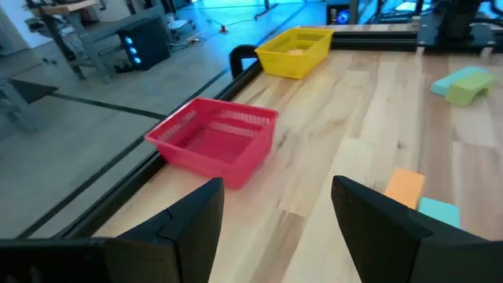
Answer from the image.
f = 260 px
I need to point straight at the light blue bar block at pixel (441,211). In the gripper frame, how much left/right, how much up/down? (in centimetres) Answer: 16 cm right, 8 cm down
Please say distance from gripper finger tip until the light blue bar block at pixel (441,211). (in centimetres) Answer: 20 cm
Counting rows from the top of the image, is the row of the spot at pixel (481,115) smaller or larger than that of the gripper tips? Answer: Smaller
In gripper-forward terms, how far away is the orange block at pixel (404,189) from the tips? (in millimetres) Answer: 122 mm
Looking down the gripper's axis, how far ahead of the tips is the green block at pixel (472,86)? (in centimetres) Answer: 28 cm
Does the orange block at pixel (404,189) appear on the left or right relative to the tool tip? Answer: Right
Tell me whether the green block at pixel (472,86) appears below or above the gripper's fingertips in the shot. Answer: Above
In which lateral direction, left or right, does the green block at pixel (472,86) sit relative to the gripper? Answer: Right
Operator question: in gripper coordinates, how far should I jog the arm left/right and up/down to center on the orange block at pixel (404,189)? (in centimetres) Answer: 14 cm right, 7 cm down
